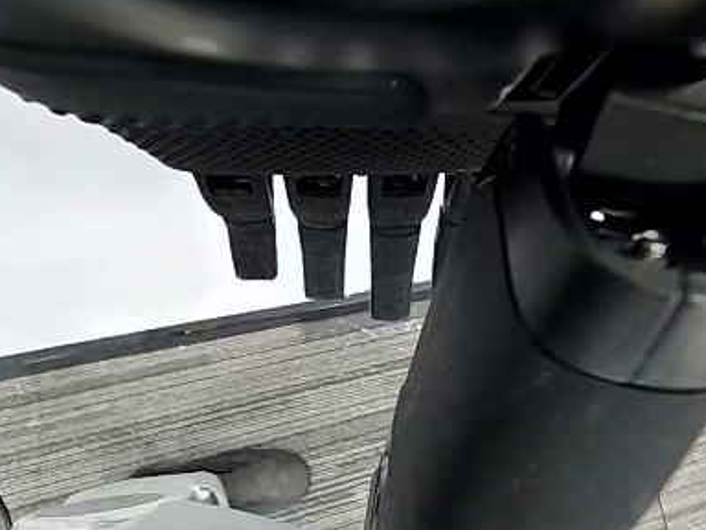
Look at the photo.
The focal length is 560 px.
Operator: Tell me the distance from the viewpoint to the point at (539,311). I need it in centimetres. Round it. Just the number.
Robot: 6
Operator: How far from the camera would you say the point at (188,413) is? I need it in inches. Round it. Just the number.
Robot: 21
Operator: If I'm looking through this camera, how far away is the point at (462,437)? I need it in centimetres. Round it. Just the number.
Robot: 7
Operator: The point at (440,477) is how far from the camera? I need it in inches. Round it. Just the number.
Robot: 3
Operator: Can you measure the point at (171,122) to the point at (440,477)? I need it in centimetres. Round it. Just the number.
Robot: 5
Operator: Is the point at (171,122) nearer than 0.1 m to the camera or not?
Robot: Yes.
